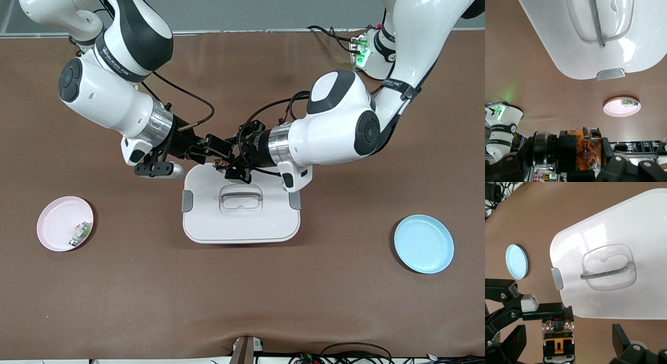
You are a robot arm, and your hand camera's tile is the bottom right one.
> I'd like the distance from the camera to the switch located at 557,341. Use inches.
about 5.7 in
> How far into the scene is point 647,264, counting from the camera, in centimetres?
about 27.0 cm
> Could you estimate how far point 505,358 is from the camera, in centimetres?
about 9.5 cm
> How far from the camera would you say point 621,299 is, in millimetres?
about 316 mm
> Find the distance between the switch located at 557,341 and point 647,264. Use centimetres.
about 21.4 cm
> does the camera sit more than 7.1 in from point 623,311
yes
